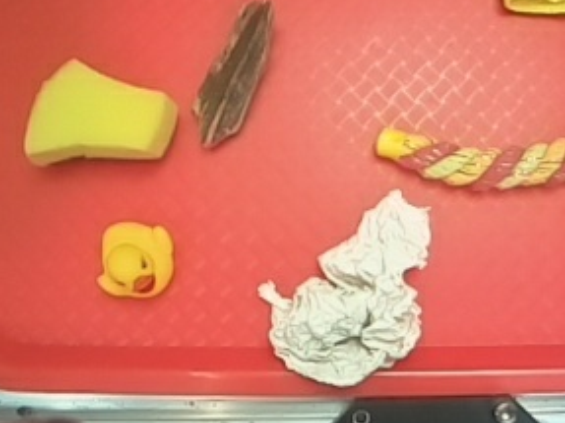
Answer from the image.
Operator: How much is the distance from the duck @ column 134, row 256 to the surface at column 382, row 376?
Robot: 112 mm.
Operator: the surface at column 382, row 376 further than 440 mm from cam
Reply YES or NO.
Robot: NO.
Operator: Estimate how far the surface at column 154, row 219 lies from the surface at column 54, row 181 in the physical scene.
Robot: 49 mm.
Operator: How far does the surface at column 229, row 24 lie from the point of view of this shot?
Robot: 300 mm.
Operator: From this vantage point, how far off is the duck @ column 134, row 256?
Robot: 273 mm.
